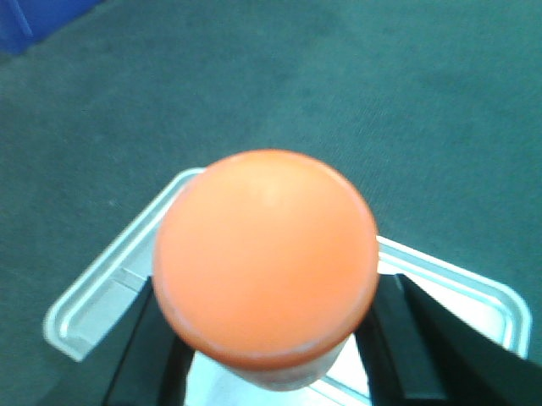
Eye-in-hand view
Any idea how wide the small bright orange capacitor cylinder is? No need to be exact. approximately 4 cm
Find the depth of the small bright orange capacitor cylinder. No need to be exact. approximately 7 cm
